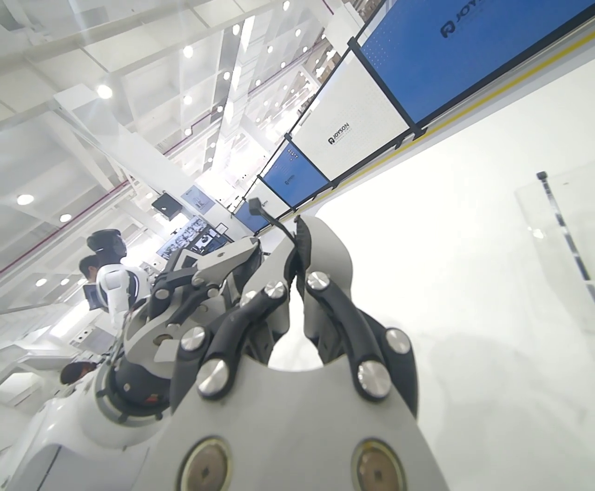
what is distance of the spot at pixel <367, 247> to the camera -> 0.35m
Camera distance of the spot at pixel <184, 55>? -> 3.64m
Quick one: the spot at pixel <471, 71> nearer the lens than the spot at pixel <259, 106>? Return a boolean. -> True
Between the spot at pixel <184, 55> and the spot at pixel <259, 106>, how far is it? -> 1.96m
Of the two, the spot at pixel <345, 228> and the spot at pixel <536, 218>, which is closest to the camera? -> The spot at pixel <536, 218>
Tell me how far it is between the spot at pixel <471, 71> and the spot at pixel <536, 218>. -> 2.16m
